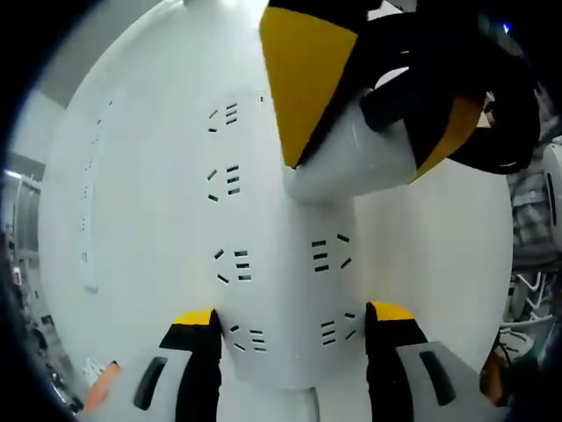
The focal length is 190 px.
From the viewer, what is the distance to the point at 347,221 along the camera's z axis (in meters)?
0.099

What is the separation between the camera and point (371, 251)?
12.3cm

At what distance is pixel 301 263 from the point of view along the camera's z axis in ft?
0.303

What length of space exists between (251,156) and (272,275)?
2.50 inches

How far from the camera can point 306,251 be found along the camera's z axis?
0.305 ft

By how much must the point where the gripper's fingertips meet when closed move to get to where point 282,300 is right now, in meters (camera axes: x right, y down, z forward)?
(-0.001, -0.010, -0.034)

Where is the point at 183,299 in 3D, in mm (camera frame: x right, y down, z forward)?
(-85, 61, 121)

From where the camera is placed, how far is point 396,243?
0.123 m

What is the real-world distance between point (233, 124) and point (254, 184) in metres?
0.041

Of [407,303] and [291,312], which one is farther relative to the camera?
[407,303]

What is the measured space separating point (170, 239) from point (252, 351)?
0.331 feet

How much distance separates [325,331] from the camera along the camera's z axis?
0.296 feet

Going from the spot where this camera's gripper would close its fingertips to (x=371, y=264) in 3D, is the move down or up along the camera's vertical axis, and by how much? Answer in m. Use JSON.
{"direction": "up", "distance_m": 0.021}

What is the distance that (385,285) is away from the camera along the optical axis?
0.121m

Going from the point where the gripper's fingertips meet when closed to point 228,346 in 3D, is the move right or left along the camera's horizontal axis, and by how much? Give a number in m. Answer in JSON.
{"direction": "left", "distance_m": 0.035}

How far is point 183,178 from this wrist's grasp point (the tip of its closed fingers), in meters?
0.118

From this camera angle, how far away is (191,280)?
12.1 cm

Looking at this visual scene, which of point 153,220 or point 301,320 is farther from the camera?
point 153,220

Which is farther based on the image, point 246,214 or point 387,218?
point 387,218

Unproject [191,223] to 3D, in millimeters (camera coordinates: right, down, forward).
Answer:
(-72, 1, 123)

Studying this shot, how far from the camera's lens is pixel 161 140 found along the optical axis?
0.130m

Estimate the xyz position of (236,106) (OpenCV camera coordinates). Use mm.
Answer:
(-33, -72, 96)

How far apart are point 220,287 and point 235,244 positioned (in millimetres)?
27

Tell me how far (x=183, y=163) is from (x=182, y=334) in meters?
0.123
